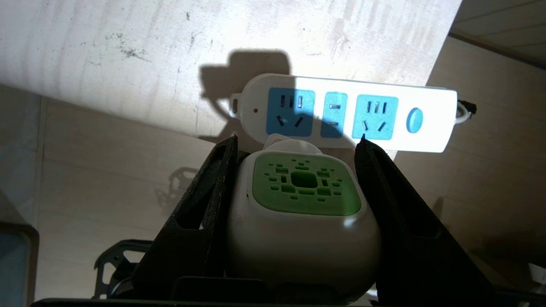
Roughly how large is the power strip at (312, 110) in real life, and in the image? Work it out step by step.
Real span ≈ 18.6 cm
Opposite edges: (230, 105), (454, 121)
Span in the image = √((454 − 230)² + (121 − 105)²) = 225 px
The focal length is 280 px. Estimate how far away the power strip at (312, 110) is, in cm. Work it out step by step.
Distance from the camera = focal length × real span ÷ span in the image = 280 × 18.6 ÷ 225 = 23.1 cm
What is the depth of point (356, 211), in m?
0.083
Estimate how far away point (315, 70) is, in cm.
23.2
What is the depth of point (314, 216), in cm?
8.0
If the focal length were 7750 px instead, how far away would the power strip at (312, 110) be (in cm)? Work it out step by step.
Distance from the camera = focal length × real span ÷ span in the image = 7750 × 18.6 ÷ 225 = 640.7 cm
